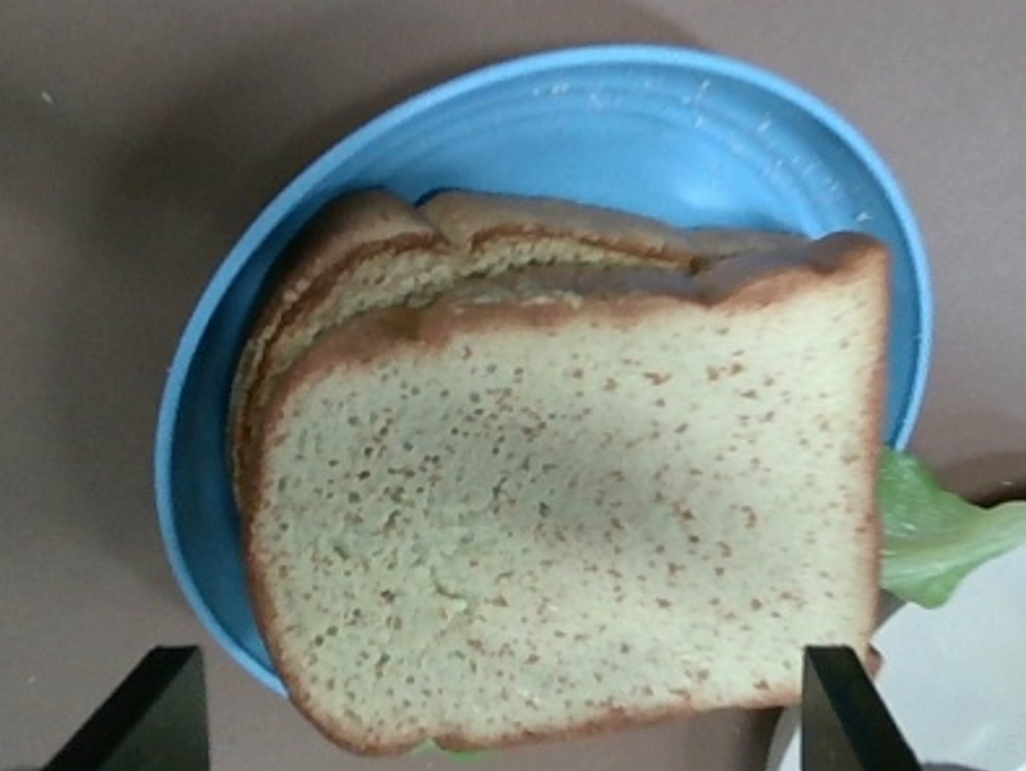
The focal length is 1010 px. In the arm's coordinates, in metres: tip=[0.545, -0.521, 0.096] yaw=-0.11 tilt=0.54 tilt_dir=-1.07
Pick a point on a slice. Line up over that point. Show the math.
Slice: at (566, 501)
Spot straight below the gripper: (455, 523)
Offset right in the picture: about 0.022 m
Offset up in the picture: about 0.001 m
Picture right, in the arm's axes = (cos(yaw), sin(yaw)) = (cos(-0.11), sin(-0.11)) = (0.994, -0.110)
Picture up, in the arm's axes = (-sin(yaw), cos(yaw)) = (0.110, 0.994)
Move = offset right * picture right + offset up * picture up = 0.022 * (0.994, -0.110) + 0.001 * (0.110, 0.994) = (0.022, -0.001) m
New position = tip + move = (0.545, -0.521) + (0.022, -0.001) = (0.567, -0.522) m
Length of the move = sqrt(0.022^2 + (-0.001)^2) = 0.022 m
Lined up to begin with (within 0.02 m)? 0.022 >= 0.02, so no
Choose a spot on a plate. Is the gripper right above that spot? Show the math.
Plate: at (686, 136)
Spot straight below the gripper: (455, 523)
Offset right in the picture: about 0.074 m
Offset up in the picture: about 0.046 m
Picture right, in the arm's axes = (cos(yaw), sin(yaw)) = (cos(-0.11), sin(-0.11)) = (0.994, -0.110)
Picture up, in the arm's axes = (-sin(yaw), cos(yaw)) = (0.110, 0.994)
Move = offset right * picture right + offset up * picture up = 0.074 * (0.994, -0.110) + 0.046 * (0.110, 0.994) = (0.079, 0.038) m
New position = tip + move = (0.545, -0.521) + (0.079, 0.038) = (0.624, -0.483) m
Length of the move = sqrt(0.079^2 + 0.038^2) = 0.088 m
Lined up (within 0.02 m)? 0.088 >= 0.02, so no
